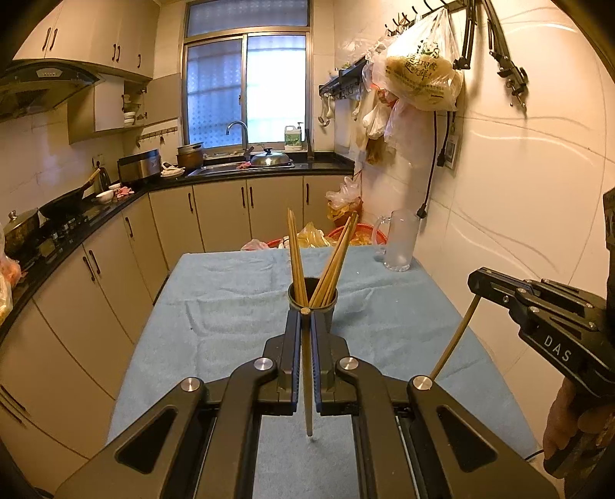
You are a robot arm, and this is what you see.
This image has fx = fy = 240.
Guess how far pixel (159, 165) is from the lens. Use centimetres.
140.6cm
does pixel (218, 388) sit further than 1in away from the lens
yes
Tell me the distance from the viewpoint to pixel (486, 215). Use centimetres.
48.1cm
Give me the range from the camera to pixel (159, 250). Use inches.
60.4in
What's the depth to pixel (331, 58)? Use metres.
1.480m
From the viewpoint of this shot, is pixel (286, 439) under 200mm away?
no
